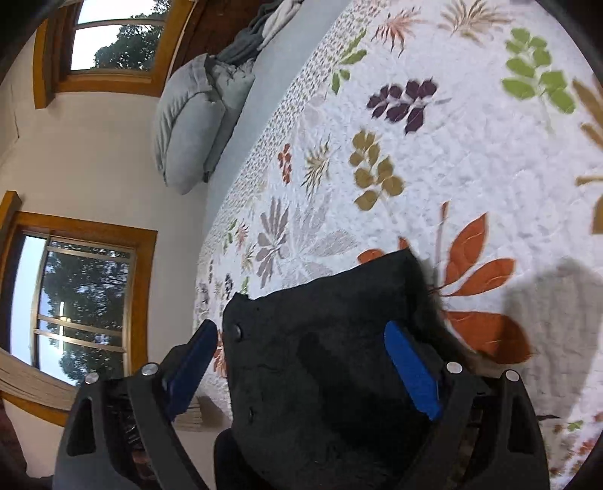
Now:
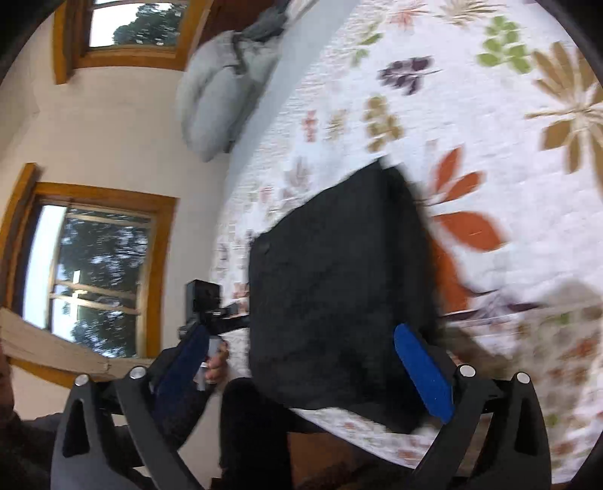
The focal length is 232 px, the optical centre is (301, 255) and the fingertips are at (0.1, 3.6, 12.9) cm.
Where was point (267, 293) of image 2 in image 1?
[247, 373]
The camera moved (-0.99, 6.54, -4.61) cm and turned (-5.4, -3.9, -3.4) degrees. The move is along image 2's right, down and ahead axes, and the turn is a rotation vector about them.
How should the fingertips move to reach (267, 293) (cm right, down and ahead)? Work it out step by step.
In image 1: (247, 373)
Lens distortion: too large to triangulate
Depth by eye ≈ 26.2 cm
Right of the camera = (x - centre x) × depth / focal length = (267 - 301) × 26.2 / 232 = -3.8 cm
Down from the camera = (y - centre y) × depth / focal length = (293 - 255) × 26.2 / 232 = 4.3 cm
Offset = (right, down, depth) - fingertips = (-3.8, 4.3, 26.2) - (0.1, 3.6, 12.9) = (-3.9, 0.7, 13.3) cm
Between the fingers? no
